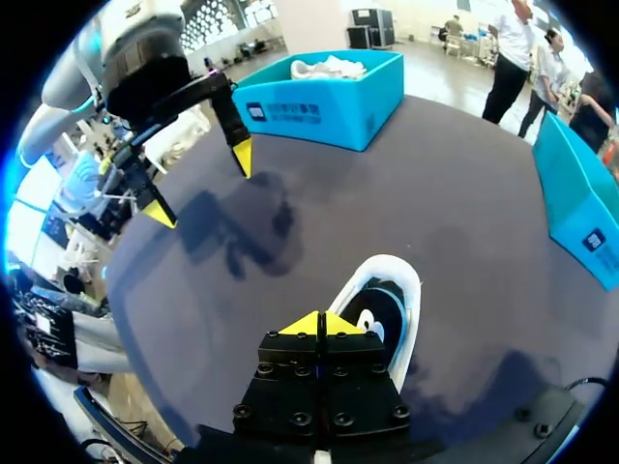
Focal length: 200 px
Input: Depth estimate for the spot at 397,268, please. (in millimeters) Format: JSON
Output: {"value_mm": 122}
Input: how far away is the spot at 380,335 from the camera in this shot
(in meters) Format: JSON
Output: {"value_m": 0.133}
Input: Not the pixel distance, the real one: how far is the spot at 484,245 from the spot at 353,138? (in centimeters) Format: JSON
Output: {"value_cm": 28.0}
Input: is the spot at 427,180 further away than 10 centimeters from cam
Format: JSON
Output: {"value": true}
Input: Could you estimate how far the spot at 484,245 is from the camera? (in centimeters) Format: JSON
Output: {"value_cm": 22.6}
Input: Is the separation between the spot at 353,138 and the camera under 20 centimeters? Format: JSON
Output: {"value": false}
